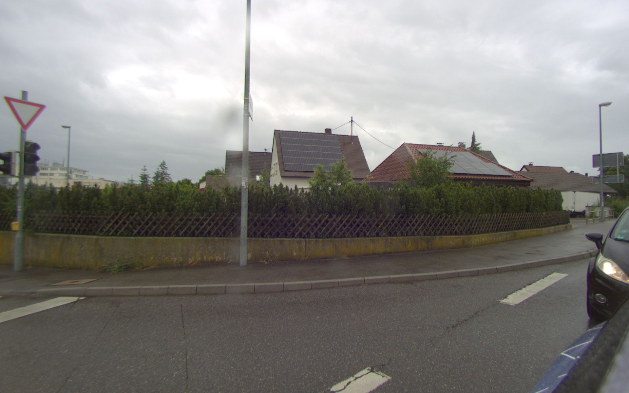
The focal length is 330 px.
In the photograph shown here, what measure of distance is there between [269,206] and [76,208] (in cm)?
498

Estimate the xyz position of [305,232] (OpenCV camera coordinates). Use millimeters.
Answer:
(-107, 908, 7833)

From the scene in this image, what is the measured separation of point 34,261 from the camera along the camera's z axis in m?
8.40

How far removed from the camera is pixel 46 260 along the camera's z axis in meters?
8.26

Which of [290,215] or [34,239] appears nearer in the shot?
[290,215]

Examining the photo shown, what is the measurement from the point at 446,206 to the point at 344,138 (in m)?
26.5

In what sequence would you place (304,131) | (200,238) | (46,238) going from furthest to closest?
(304,131), (46,238), (200,238)

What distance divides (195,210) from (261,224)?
1635mm

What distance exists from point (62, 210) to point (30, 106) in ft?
8.47

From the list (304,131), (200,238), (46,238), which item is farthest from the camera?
(304,131)

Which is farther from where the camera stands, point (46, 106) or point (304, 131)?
point (304, 131)

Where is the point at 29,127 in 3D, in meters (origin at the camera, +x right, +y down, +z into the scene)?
(-7.01, -1.57, 8.12)

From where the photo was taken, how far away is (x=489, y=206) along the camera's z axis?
34.9 feet

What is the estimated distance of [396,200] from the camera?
28.7ft

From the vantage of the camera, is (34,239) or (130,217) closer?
(130,217)

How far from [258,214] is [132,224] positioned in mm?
3121

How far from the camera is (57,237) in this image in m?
8.19

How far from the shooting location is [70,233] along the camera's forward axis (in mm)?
8216

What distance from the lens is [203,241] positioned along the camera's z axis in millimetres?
7753

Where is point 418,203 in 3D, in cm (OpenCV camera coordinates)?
(290, 28, 869)

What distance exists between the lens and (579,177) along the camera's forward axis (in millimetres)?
36138

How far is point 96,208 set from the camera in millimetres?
8313

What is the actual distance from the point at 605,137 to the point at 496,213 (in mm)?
18965
